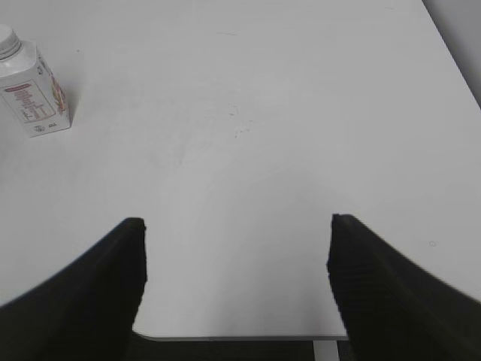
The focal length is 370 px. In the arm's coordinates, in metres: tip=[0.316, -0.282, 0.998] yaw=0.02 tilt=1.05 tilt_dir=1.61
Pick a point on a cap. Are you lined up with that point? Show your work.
Cap: at (8, 42)
Spot straight below the gripper: (241, 359)
Gap right in the image: about -0.227 m
Gap up in the image: about 0.269 m
Image right, in the arm's axes = (cos(yaw), sin(yaw)) = (cos(0.02), sin(0.02)) = (1.000, 0.020)
Image up, in the arm's axes = (-sin(yaw), cos(yaw)) = (-0.020, 1.000)
Move = gap right * image right + gap up * image up = -0.227 * (1.000, 0.020) + 0.269 * (-0.020, 1.000) = (-0.232, 0.264) m
New position = tip + move = (0.316, -0.282) + (-0.232, 0.264) = (0.084, -0.018) m
Distance to move = sqrt((-0.232)^2 + 0.264^2) = 0.351 m
Lined up (within 0.02 m)? 0.351 >= 0.02, so no
